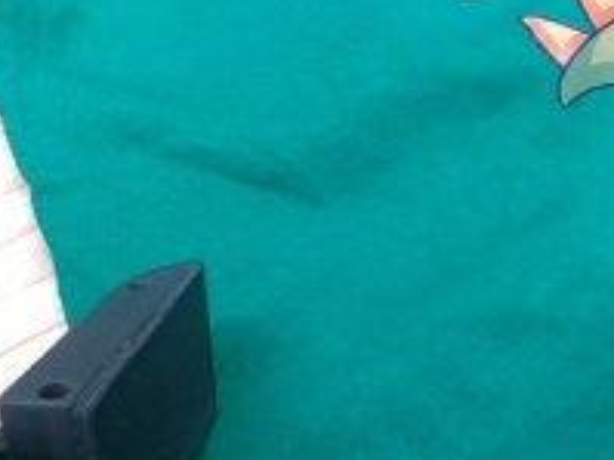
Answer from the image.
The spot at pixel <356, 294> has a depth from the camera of 3.9 inches.
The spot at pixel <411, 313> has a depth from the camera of 3.8 inches.
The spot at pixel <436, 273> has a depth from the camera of 3.9 inches.
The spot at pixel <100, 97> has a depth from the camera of 5.4 inches.
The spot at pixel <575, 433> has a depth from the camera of 3.3 inches.
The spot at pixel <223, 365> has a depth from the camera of 3.8 inches.
